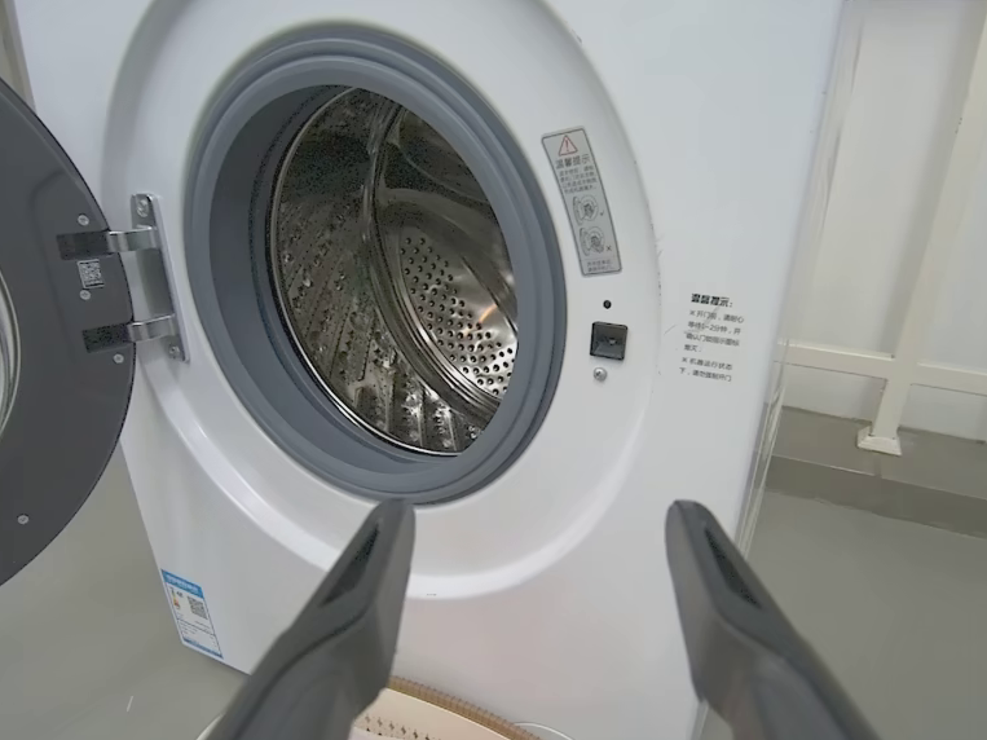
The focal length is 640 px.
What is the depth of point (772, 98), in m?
0.291
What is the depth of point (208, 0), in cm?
41.3
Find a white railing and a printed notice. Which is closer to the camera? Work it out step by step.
White railing: at (902, 369), depth ≈ 101.1 cm
Printed notice: at (568, 149), depth ≈ 35.7 cm
Comparison: 35.7 < 101.1
Closer: printed notice
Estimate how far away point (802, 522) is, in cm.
101.1
